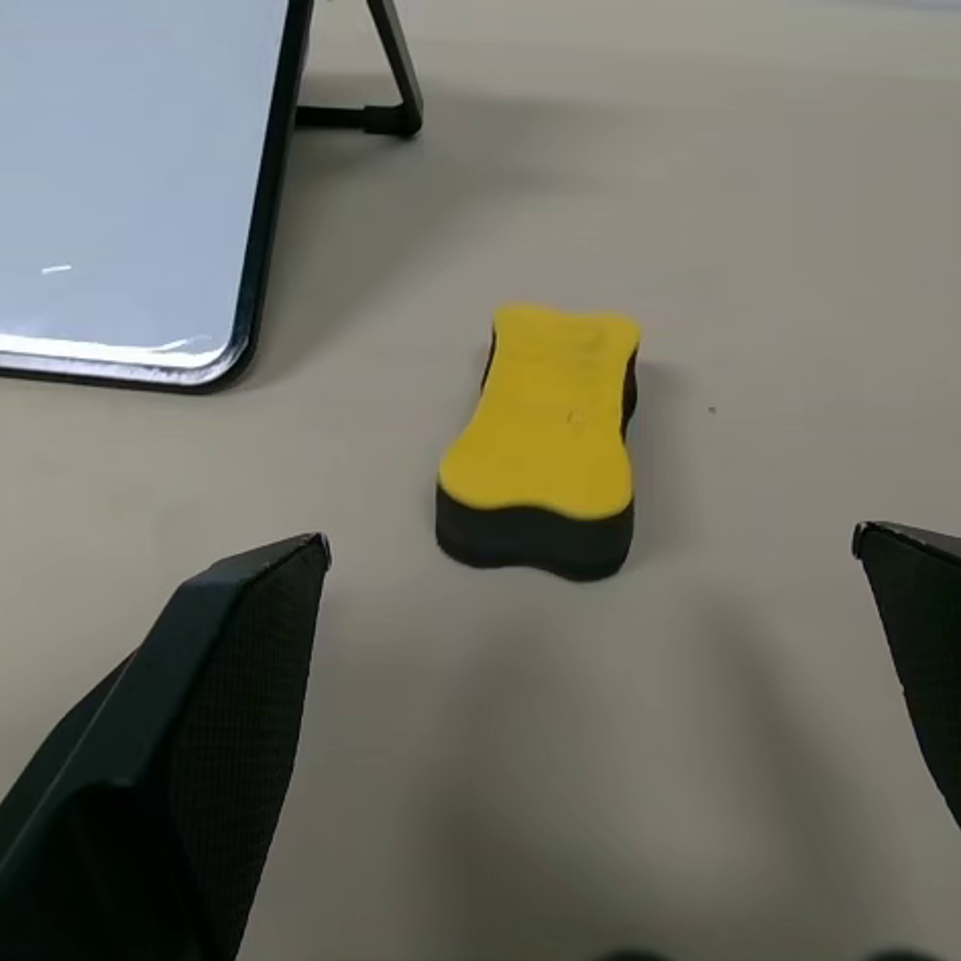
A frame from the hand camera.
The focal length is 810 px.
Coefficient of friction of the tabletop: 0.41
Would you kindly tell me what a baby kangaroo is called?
A baby kangaroo is called a joey.
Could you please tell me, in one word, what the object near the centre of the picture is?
Eraser
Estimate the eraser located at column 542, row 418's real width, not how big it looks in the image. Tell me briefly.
Probably around 35mm.
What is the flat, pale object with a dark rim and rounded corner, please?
A small whiteboard
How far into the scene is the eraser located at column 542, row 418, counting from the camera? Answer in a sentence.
The depth is 176mm.
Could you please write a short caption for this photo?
A gripper is open above a pale tabletop with objects resting on it.
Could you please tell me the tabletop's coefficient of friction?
It is 0.41
